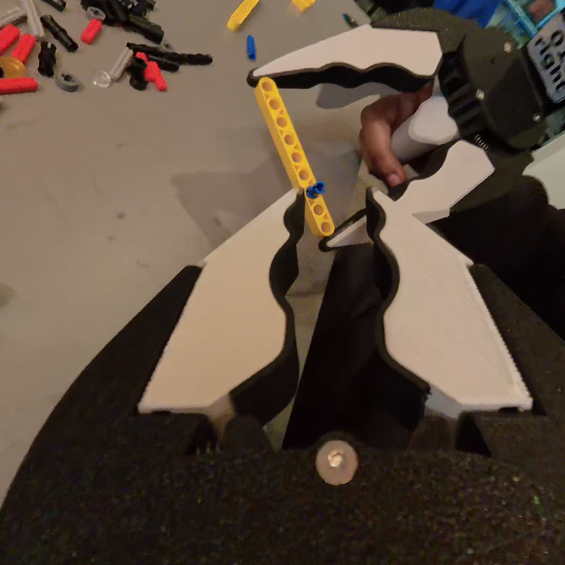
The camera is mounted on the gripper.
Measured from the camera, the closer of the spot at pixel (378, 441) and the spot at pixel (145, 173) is the spot at pixel (145, 173).
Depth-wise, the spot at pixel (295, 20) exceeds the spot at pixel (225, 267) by 21 cm.
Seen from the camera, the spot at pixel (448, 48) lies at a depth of 16 cm.
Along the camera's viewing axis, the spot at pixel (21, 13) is 15 cm out.
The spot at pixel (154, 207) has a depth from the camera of 16 cm.
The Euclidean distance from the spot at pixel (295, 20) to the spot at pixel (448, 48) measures 20 cm.
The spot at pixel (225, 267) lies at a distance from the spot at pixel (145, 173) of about 9 cm.
